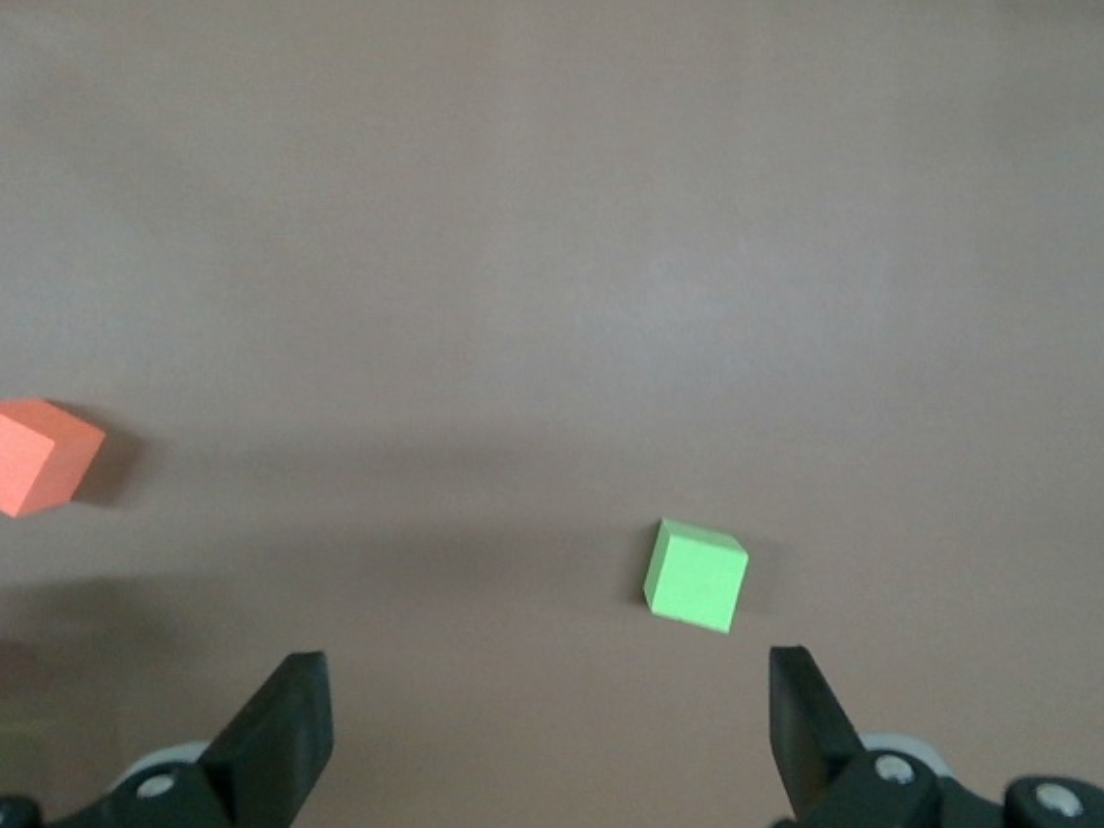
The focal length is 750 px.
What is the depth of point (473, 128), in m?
0.594
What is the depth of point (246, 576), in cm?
59.7
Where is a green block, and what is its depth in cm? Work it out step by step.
Location: (693, 576)
Edges: (649, 563), (741, 588)
Size in pixels = sqrt((741 - 649)^2 + (588 - 563)^2) = 95 px
True size ≈ 6.9 cm
Depth = focal length * true size / size in pixels = 750 * 6.9 / 95 = 54.5 cm
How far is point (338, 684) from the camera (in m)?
0.602
